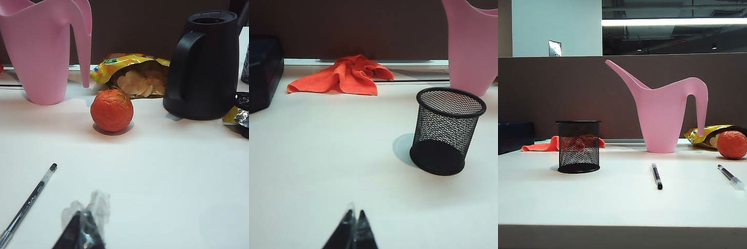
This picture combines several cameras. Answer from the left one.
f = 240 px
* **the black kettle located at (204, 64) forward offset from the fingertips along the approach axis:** 0.329 m
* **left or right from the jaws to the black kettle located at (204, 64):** right
